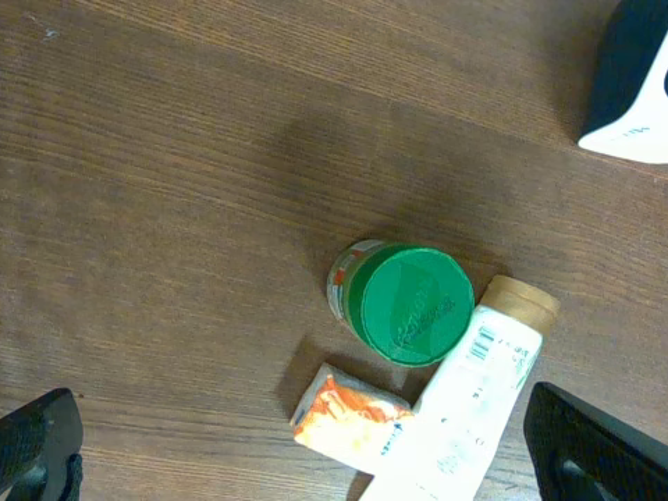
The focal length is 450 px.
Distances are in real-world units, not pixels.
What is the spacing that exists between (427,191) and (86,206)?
0.234 m

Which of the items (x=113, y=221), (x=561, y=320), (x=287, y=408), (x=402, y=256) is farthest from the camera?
(x=561, y=320)

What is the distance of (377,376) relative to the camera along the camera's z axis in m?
0.335

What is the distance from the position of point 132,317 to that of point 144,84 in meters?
0.153

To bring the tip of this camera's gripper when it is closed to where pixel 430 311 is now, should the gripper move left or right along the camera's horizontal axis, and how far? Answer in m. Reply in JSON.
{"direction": "right", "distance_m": 0.059}

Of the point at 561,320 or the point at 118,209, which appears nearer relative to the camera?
the point at 118,209

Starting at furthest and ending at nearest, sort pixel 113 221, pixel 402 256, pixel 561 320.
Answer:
pixel 561 320 > pixel 113 221 > pixel 402 256

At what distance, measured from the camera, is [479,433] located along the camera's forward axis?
1.017 ft

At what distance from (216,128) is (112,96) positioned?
6.8cm

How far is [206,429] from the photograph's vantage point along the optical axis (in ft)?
1.010

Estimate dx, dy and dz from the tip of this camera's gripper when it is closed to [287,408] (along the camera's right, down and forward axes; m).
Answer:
(-0.027, 0.079, 0.226)

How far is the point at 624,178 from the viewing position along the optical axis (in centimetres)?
37.4

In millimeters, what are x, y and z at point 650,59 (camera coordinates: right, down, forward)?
(199, -121, 296)

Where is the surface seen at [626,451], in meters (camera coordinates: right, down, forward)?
(0.045, 0.031, 0.072)

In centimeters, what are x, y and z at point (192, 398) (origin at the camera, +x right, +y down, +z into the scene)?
(-9.7, 10.2, 30.4)

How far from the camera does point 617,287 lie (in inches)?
14.93

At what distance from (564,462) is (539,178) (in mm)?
309

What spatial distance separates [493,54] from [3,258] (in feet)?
1.198

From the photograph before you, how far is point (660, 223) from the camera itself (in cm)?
38.5

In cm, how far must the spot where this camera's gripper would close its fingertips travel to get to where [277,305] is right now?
22.1

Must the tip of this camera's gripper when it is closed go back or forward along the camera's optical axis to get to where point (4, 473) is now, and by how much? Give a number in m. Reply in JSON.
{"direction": "back", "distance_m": 0.026}

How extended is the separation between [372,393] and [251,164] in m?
0.176

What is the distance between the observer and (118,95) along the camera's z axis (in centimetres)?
28.0

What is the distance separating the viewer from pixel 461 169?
0.340 m

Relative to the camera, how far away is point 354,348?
0.329 m

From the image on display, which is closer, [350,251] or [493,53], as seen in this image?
[350,251]

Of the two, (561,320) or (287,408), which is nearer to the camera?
(287,408)
